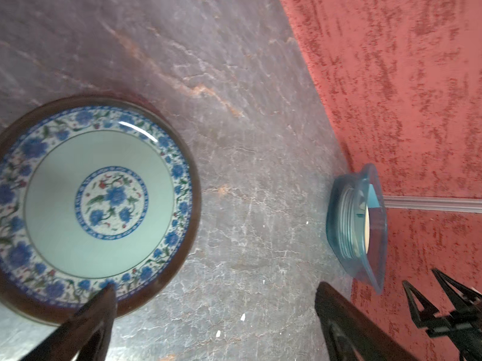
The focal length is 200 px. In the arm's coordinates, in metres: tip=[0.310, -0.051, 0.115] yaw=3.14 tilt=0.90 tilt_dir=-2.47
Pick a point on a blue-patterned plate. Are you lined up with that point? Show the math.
Blue-patterned plate: pixel (98, 199)
Spot straight below the gripper: (123, 249)
Gap right in the picture ~ -0.019 m
Gap up in the picture ~ 0.040 m
Picture right, in the arm's axes = (cos(yaw), sin(yaw)) = (cos(3.14), sin(3.14)) = (-1.000, 0.002)
Picture up, in the arm's axes = (-sin(yaw), cos(yaw)) = (-0.002, -1.000)
Move = gap right * picture right + gap up * picture up = -0.019 * (-1.000, 0.002) + 0.040 * (-0.002, -1.000) = (0.019, -0.040) m
New position = tip + move = (0.310, -0.051) + (0.019, -0.040) = (0.329, -0.091) m
Length of the move = sqrt(0.019**2 + (-0.040)**2) = 0.044 m
Lined up (within 0.02 m)? 0.044 >= 0.02, so no
